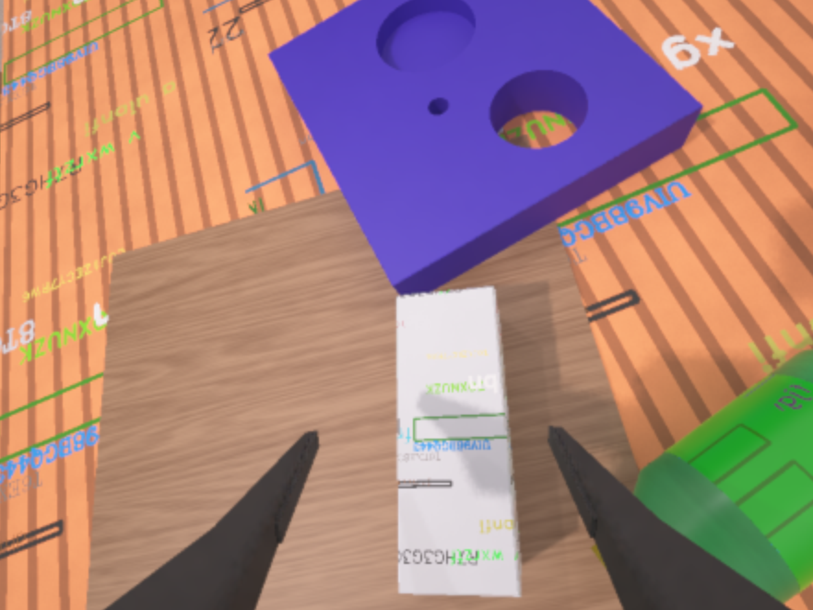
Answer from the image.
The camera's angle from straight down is 23°.
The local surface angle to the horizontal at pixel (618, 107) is 0°.
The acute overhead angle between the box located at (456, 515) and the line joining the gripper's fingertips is 89°.
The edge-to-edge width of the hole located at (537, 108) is 45 millimetres.
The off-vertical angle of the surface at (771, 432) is 52°.
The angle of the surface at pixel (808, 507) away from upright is 83°.
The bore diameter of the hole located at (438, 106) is 11 millimetres.
